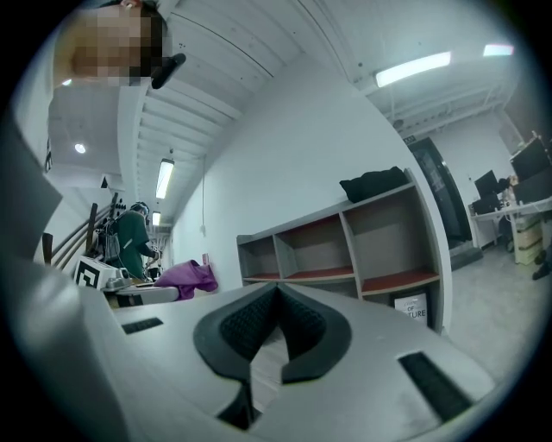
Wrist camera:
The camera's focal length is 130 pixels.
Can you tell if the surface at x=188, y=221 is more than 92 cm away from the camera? yes
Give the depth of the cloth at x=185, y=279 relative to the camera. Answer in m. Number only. 0.178
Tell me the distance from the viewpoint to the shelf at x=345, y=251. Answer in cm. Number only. 50.5
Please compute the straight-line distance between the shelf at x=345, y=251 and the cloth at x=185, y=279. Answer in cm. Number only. 55.3
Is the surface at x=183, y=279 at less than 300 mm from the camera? yes
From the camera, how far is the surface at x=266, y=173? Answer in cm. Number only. 87.9
